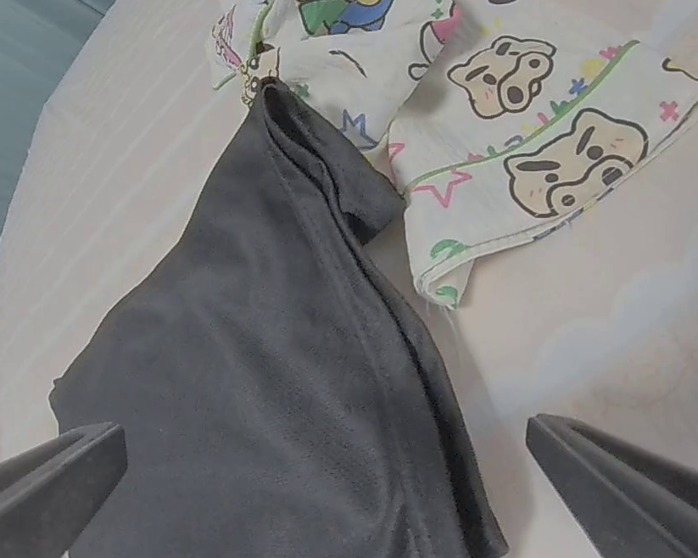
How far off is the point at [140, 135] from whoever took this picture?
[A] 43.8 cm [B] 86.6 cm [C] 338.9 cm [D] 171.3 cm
A

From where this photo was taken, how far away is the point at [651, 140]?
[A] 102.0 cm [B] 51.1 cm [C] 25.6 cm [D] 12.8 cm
D

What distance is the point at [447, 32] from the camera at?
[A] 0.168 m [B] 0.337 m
A

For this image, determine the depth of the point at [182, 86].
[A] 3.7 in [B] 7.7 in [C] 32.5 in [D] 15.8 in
D

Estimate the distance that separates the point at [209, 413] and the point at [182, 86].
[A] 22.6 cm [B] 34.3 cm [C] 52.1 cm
B

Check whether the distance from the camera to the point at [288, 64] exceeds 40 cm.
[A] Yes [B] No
B

